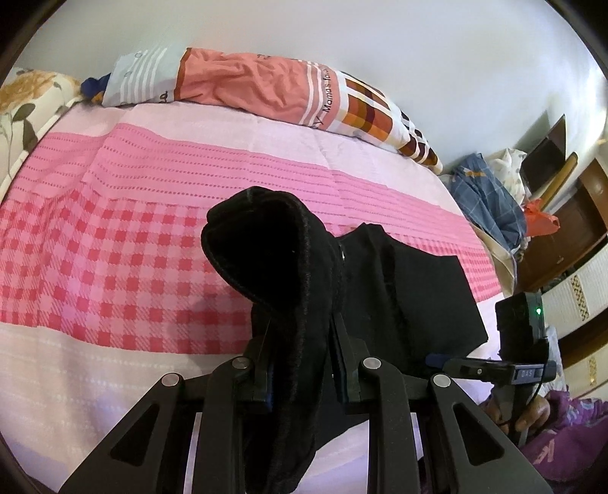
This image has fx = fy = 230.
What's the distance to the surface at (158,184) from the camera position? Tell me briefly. Its depth is about 23.2 centimetres.
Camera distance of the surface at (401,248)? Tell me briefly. 33.7 centimetres or so.
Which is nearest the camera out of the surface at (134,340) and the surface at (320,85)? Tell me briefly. The surface at (134,340) is nearer.
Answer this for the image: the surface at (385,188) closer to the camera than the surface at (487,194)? yep
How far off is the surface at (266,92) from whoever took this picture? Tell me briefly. Approximately 37.4 centimetres.
